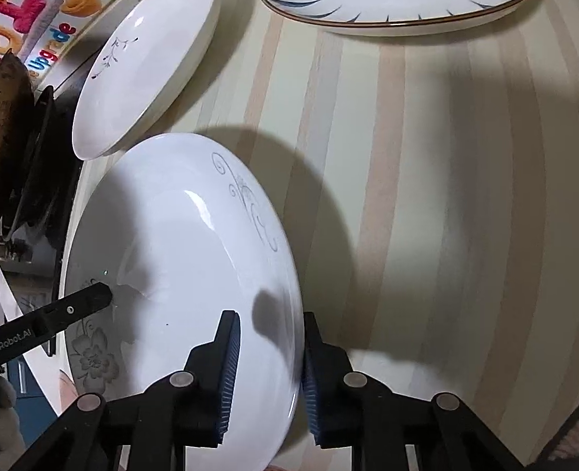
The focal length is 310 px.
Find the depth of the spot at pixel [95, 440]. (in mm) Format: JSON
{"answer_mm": 48}
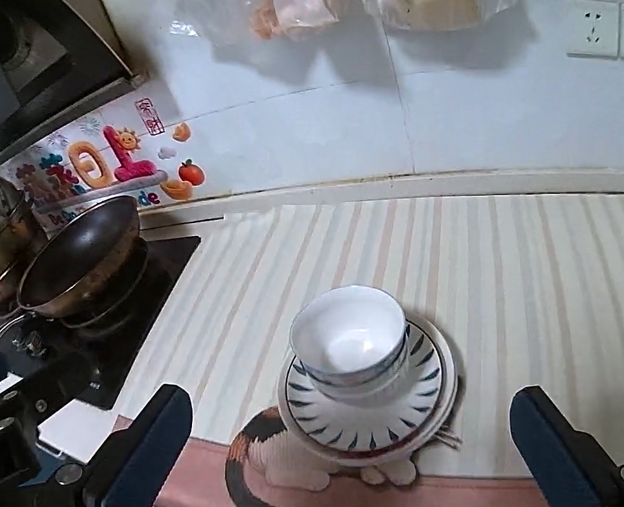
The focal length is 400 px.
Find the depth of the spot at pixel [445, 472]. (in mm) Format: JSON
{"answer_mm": 354}
